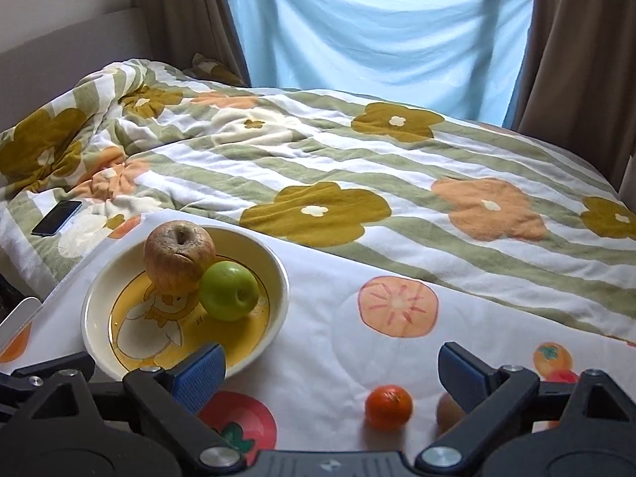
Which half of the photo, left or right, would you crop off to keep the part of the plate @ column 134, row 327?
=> Right.
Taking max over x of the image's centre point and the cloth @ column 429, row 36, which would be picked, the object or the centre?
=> The object.
